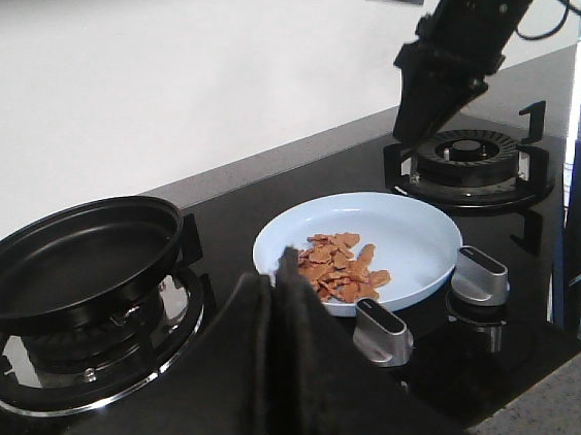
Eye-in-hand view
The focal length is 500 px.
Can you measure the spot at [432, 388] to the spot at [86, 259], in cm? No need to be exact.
29 cm
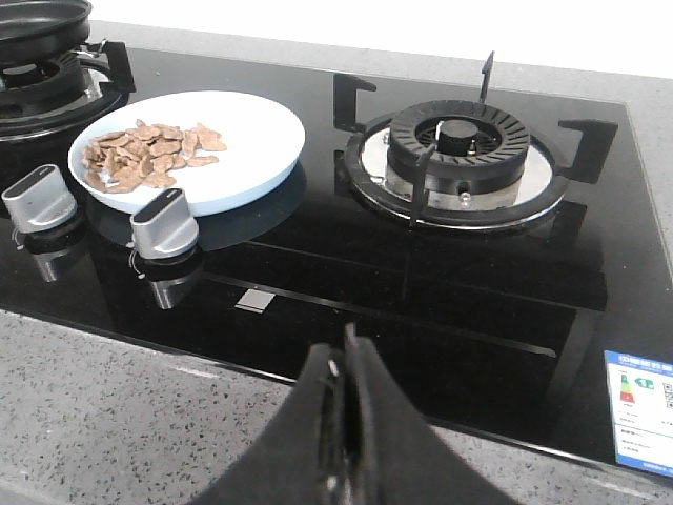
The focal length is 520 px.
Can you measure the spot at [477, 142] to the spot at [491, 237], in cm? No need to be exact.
10 cm
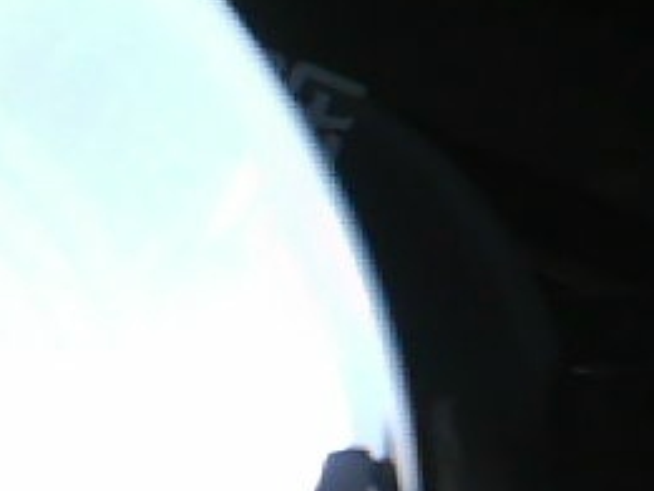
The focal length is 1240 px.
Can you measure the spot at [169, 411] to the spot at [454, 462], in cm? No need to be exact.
4 cm
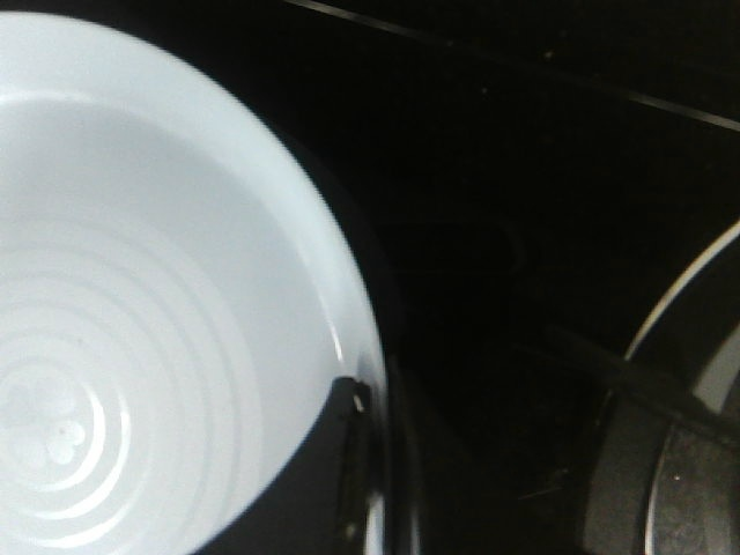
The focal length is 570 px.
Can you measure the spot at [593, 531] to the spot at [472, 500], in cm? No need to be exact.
6 cm
